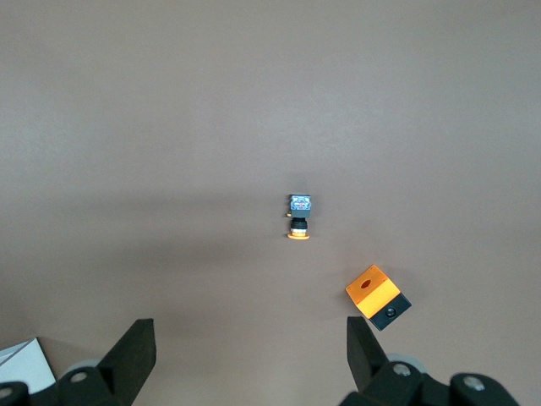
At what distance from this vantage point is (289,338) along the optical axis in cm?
62.8

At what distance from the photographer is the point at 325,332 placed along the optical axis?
0.629 m

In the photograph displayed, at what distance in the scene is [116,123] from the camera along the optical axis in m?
0.557

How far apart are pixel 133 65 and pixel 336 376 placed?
68.4cm

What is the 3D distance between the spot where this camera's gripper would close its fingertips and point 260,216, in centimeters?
42.8

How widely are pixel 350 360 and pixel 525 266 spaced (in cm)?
64.9

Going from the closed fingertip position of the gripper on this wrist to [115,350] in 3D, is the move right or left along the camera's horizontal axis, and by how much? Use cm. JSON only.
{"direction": "left", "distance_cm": 4.7}

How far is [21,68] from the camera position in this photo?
0.539 m

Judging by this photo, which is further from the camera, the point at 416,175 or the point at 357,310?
the point at 357,310

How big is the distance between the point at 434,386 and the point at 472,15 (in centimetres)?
64.9

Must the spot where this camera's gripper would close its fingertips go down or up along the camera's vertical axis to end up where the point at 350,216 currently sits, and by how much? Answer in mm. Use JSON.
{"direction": "up", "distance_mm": 37}

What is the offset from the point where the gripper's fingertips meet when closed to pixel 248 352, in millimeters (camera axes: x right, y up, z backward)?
(-35, -226, -466)

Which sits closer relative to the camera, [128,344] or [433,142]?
[128,344]

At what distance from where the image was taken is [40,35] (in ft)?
1.746

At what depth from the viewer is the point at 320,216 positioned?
1.944 ft

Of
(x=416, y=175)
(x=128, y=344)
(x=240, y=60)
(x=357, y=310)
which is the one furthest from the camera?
(x=357, y=310)

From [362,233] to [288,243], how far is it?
0.136 m

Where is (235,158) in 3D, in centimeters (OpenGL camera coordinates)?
(-6.5, 8.0, -57.3)

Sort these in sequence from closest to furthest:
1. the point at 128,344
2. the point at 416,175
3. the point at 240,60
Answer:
the point at 128,344, the point at 240,60, the point at 416,175

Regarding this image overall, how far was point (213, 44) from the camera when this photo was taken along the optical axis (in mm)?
542

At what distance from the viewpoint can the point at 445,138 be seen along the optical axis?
22.74 inches

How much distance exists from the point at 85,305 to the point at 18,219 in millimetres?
195

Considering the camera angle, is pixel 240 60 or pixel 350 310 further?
pixel 350 310

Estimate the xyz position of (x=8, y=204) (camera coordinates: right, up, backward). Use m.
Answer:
(-0.466, 0.000, -0.572)

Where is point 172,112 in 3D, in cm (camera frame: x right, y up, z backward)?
(-17.2, 15.6, -55.7)

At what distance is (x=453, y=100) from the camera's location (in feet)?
1.864

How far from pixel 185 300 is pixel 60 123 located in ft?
1.245
